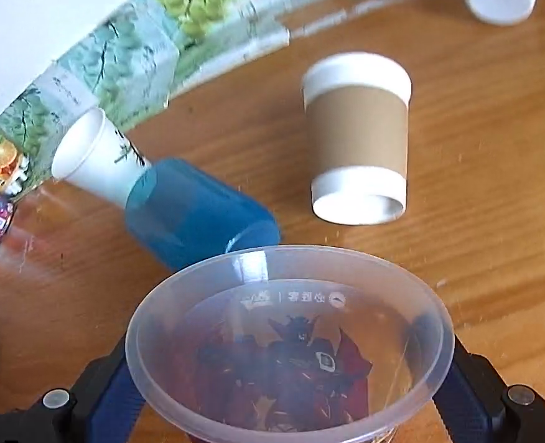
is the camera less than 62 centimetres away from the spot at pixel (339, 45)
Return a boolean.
True
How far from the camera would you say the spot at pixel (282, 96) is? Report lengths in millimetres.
~321 millimetres.
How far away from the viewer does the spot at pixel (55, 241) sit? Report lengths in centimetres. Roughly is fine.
~41 centimetres.
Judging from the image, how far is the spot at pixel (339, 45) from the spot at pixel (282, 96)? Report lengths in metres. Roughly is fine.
~0.07 metres.
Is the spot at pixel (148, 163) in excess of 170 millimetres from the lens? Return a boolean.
True
